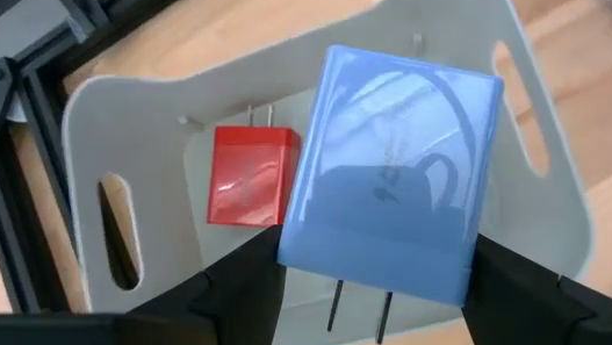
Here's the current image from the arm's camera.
| the spot at pixel 159,172 camera range | 22.4 cm |
| d(the spot at pixel 498,37, the spot at pixel 511,48) | 1.0 cm |
| distance from camera to the spot at pixel 511,48 | 13.8 cm |
| the spot at pixel 55,266 farther than the spot at pixel 436,99 by | 18.2 cm |
| the spot at pixel 24,67 z-depth | 27.8 cm |
| nearest pick (the spot at pixel 16,54, the spot at pixel 498,37) | The spot at pixel 498,37 |
| the spot at pixel 55,266–the spot at pixel 24,67 distance | 14.1 cm |
